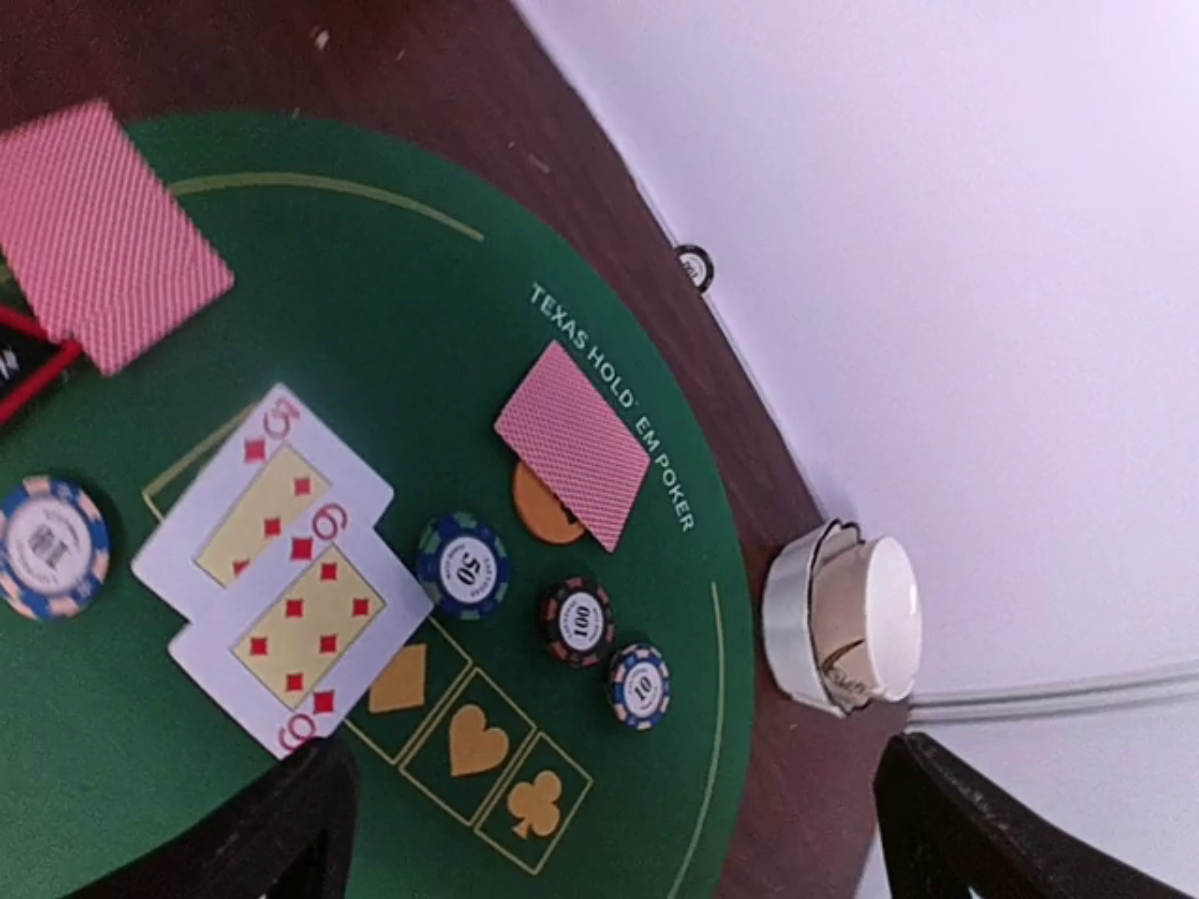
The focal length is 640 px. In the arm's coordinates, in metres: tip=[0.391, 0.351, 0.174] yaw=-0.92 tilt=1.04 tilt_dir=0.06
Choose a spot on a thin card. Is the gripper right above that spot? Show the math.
Thin card: at (281, 459)
Where the gripper would land: (323, 722)
Error right in the picture ≈ -0.027 m
Error up in the picture ≈ 0.091 m
Picture right, in the arm's axes = (cos(yaw), sin(yaw)) = (cos(-0.92), sin(-0.92)) = (0.606, -0.796)
Picture up, in the arm's axes = (-sin(yaw), cos(yaw)) = (0.796, 0.606)
Move = error right · picture right + error up · picture up = -0.027 · (0.606, -0.796) + 0.091 · (0.796, 0.606) = (0.056, 0.077) m
Target = tip + move = (0.391, 0.351) + (0.056, 0.077) = (0.447, 0.428) m
Length of the move = √(0.056² + 0.077²) = 0.095 m
Lined up (within 0.02 m)? 0.095 ≥ 0.02, so no
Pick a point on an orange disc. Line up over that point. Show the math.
Orange disc: at (551, 523)
Where the gripper would land: (323, 722)
Error right in the picture ≈ 0.099 m
Error up in the picture ≈ 0.093 m
Picture right, in the arm's axes = (cos(yaw), sin(yaw)) = (cos(-0.92), sin(-0.92)) = (0.606, -0.796)
Picture up, in the arm's axes = (-sin(yaw), cos(yaw)) = (0.796, 0.606)
Move = error right · picture right + error up · picture up = 0.099 · (0.606, -0.796) + 0.093 · (0.796, 0.606) = (0.134, -0.022) m
Target = tip + move = (0.391, 0.351) + (0.134, -0.022) = (0.525, 0.329) m
Length of the move = √(0.134² + (-0.022)²) = 0.136 m
Already lined up (within 0.02 m)? 0.136 ≥ 0.02, so no
